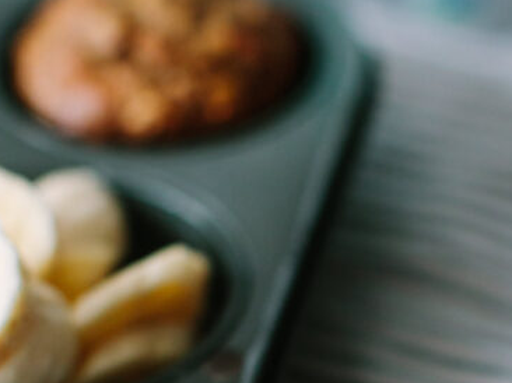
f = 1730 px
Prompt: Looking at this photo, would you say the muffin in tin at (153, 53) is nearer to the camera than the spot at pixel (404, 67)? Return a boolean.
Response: True

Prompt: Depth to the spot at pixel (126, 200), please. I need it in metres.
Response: Its depth is about 0.368 metres.

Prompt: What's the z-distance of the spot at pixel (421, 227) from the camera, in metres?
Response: I'd say 0.415 metres.

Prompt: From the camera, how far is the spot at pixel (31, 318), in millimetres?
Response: Somewhere near 317 millimetres.

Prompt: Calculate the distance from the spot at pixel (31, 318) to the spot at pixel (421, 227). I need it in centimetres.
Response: It comes to 12.6 centimetres.

